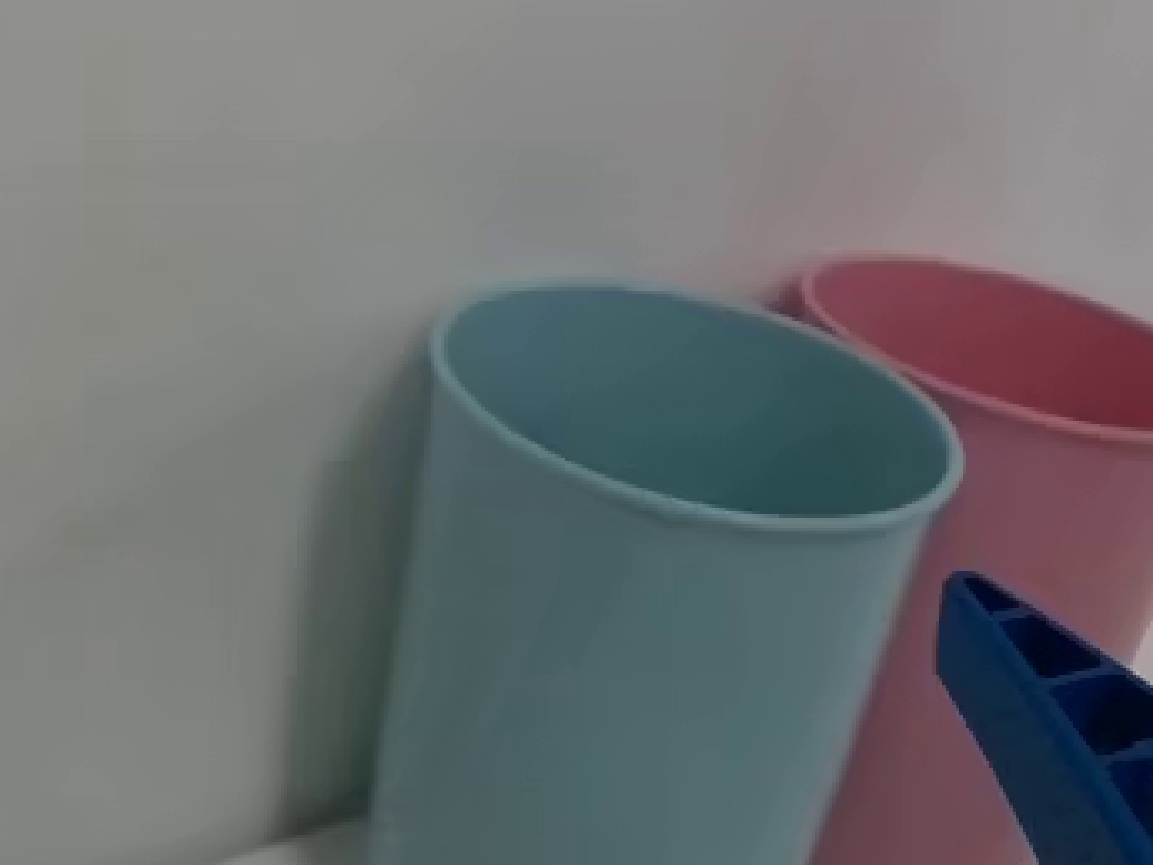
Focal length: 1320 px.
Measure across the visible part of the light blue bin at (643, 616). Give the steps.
Actual size: about 14.3 cm
Edges: (394, 666), (855, 725)
Size in the image = sqrt((855 - 394)^2 + (725 - 666)^2) = 465 px
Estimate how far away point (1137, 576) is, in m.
0.47
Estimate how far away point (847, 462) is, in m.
0.45
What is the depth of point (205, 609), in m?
0.44
